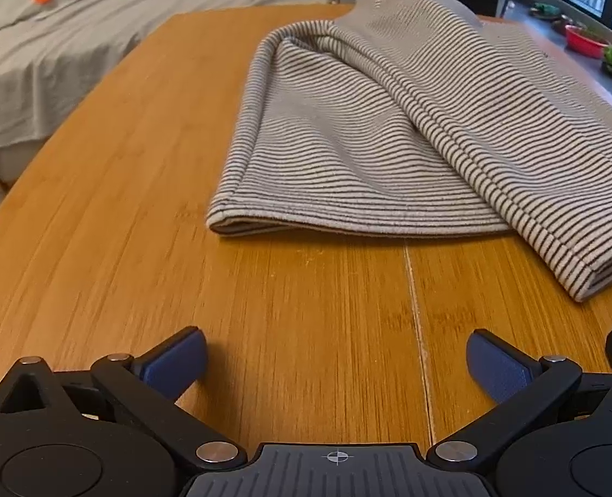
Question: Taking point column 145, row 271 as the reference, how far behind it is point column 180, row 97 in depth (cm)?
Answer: 11.9

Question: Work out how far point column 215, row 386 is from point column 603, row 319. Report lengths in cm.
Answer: 17.4

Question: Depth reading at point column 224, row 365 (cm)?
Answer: 15.3

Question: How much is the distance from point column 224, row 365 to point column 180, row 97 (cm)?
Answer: 23.7

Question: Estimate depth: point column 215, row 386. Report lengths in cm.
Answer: 14.7

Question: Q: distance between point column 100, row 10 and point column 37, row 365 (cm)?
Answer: 114.7

